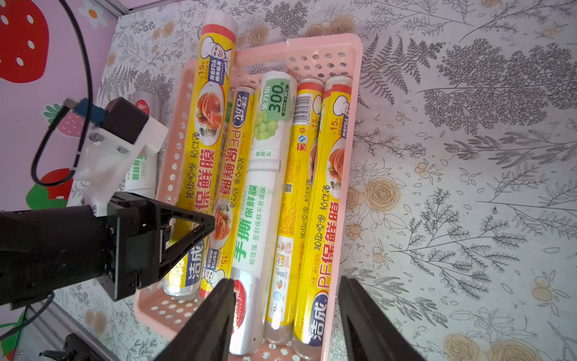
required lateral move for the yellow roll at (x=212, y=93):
left
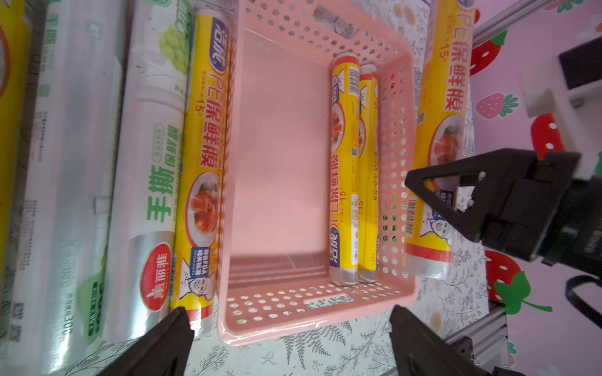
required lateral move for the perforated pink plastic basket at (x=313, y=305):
right
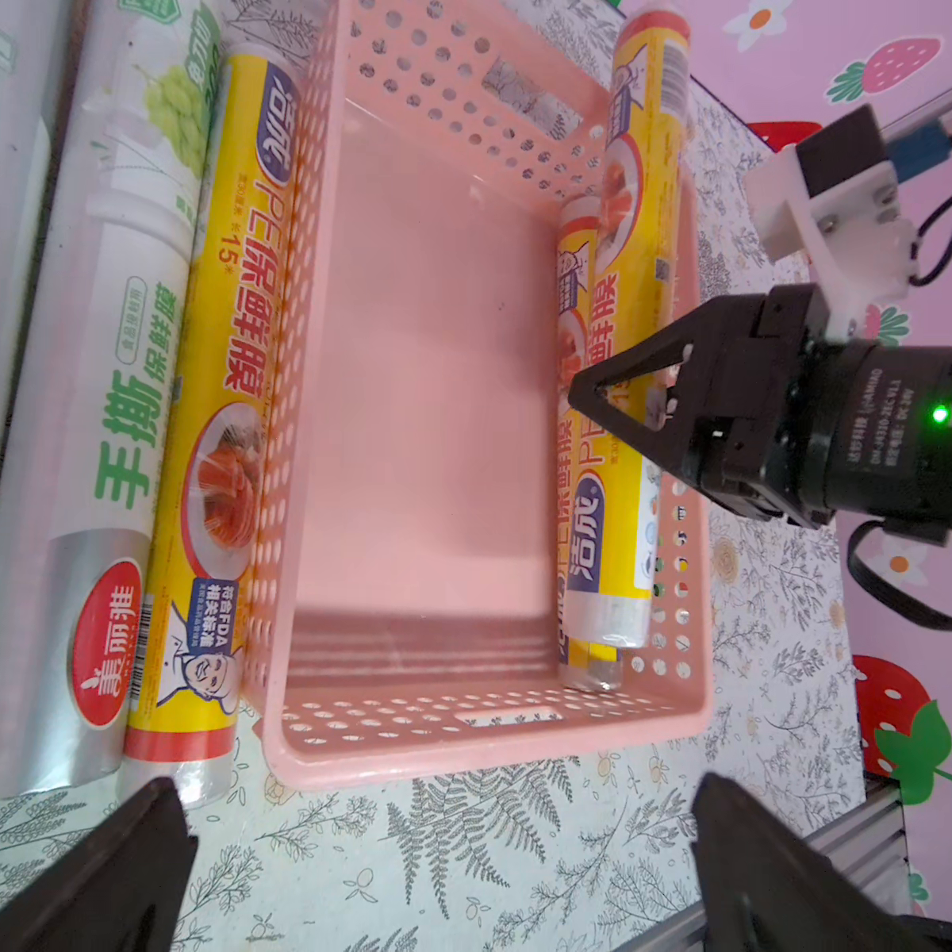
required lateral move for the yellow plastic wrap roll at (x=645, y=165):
right
